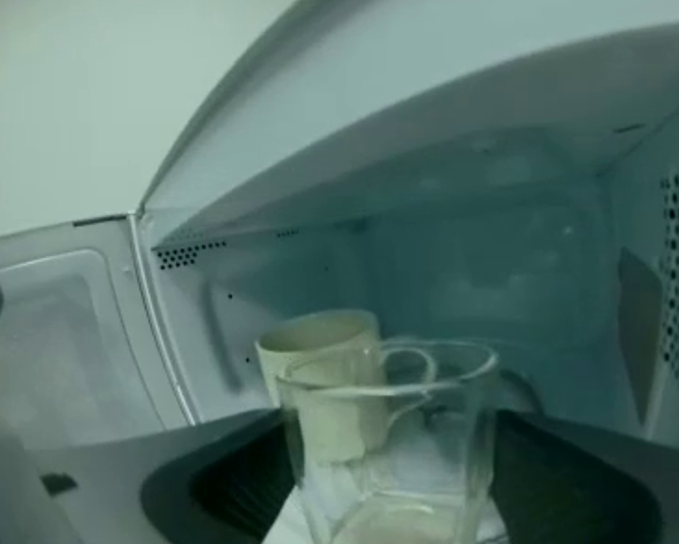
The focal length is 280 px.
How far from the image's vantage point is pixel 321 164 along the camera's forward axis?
72mm

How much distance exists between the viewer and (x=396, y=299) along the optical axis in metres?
0.372

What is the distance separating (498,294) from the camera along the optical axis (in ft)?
0.896

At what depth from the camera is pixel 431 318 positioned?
0.338m

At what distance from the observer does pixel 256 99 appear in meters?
0.066

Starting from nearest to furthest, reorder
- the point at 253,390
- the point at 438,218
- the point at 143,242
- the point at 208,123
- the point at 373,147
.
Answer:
the point at 373,147 → the point at 208,123 → the point at 143,242 → the point at 253,390 → the point at 438,218

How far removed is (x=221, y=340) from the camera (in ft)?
0.792

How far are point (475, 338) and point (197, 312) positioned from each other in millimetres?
288

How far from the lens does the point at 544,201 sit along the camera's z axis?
0.725 ft

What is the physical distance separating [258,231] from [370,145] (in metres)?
0.227

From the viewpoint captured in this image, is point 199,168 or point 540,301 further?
point 540,301

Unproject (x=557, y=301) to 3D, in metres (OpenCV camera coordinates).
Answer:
(0.216, 0.031, 0.227)

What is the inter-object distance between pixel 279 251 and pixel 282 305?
0.056 metres

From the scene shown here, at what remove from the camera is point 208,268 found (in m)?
0.234

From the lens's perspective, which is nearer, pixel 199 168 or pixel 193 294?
pixel 199 168

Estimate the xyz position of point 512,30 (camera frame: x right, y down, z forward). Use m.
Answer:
(0.022, -0.033, 0.026)
